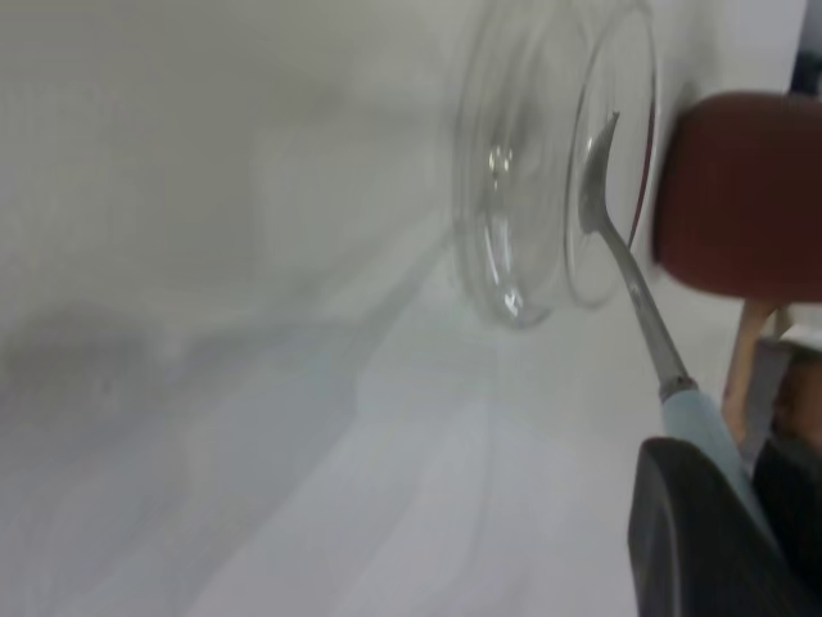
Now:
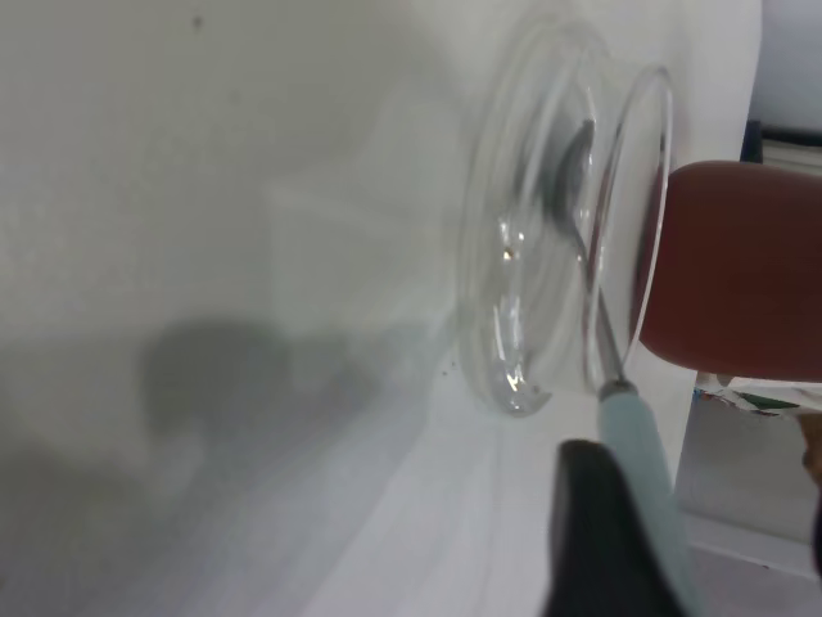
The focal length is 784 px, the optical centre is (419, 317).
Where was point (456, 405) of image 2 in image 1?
[452, 311]
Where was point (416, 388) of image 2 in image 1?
[411, 292]
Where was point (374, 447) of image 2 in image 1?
[371, 339]
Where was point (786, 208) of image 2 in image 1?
[798, 136]
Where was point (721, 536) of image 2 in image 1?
hidden
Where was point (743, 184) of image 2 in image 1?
[757, 113]
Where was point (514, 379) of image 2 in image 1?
[511, 299]
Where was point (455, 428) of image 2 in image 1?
[452, 332]
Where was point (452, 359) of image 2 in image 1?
[446, 269]
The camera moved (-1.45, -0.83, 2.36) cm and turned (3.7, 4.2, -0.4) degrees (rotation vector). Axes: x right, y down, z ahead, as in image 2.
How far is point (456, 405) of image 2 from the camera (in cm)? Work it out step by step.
Match in image 1: (452, 311)
Lens distortion: small
Corrected for the turn = (452, 311) rotated by (-3.7, -4.2, 0.4) degrees = (394, 362)
Disparity in x = 394 - 456 = -62 px
Pixels from centre = 394 - 419 = -25 px
Depth = (focal length * move right - pixels from centre * move ahead) / disparity = (784 * (-1.45) - (-25) * 2.36) / (-62) = (-1136.8 - (-59)) / (-62) = -1077.8 / (-62) = 17.4 cm
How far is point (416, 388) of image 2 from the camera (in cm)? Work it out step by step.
Match in image 1: (411, 292)
Lens distortion: small
Corrected for the turn = (411, 292) rotated by (-3.7, -4.2, 0.4) degrees = (353, 342)
Disparity in x = 353 - 416 = -63 px
Pixels from centre = 353 - 419 = -66 px
Depth = (focal length * move right - pixels from centre * move ahead) / disparity = (784 * (-1.45) - (-66) * 2.36) / (-63) = (-1136.8 - (-155.76)) / (-63) = -981.04 / (-63) = 15.6 cm
